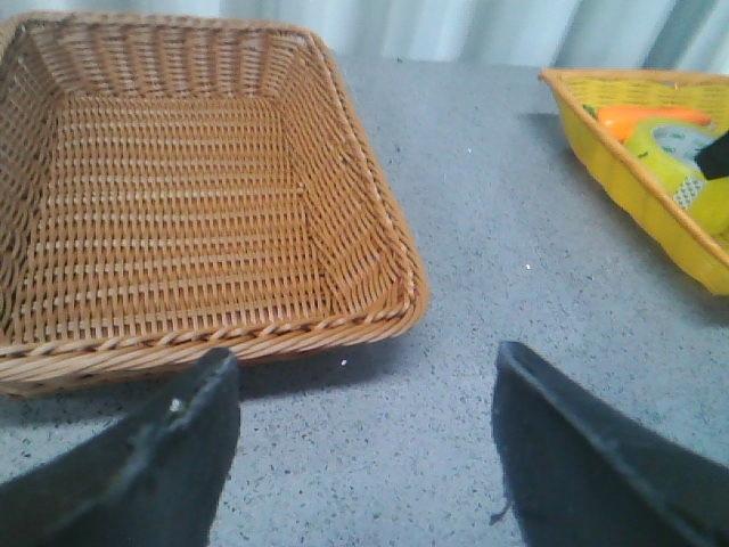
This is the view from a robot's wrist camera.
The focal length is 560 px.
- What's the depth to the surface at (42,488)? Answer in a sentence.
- The surface at (42,488) is at a depth of 6 centimetres.
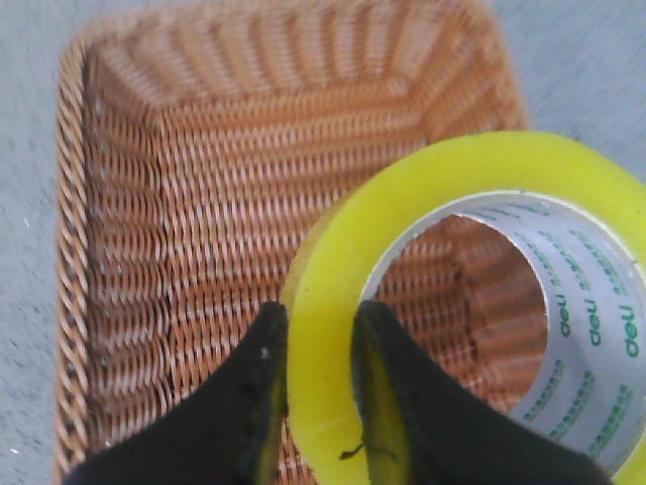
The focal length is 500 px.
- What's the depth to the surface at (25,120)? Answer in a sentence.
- The surface at (25,120) is at a depth of 31 centimetres.
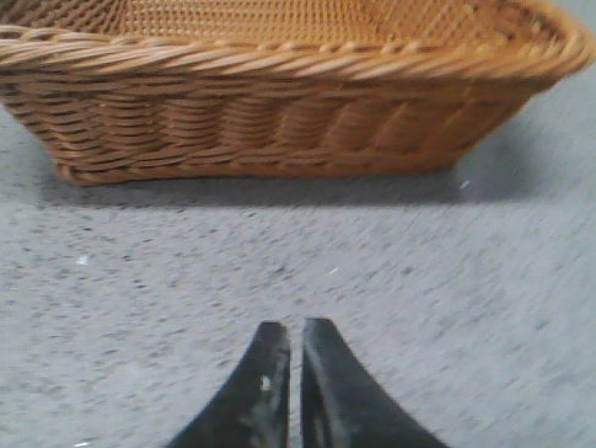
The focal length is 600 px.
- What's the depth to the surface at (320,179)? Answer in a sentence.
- The surface at (320,179) is at a depth of 26 centimetres.
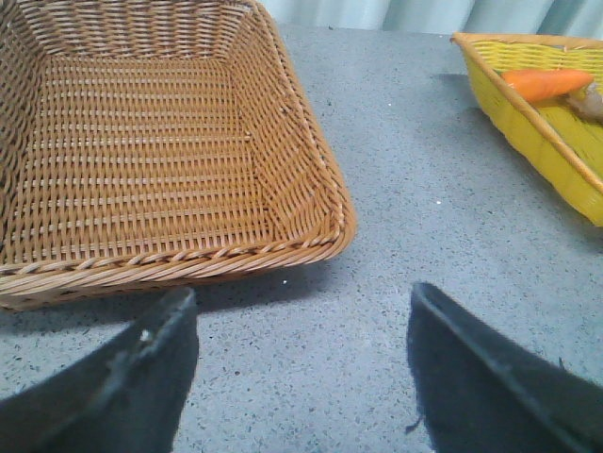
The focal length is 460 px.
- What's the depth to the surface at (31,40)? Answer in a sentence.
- The surface at (31,40) is at a depth of 41 centimetres.
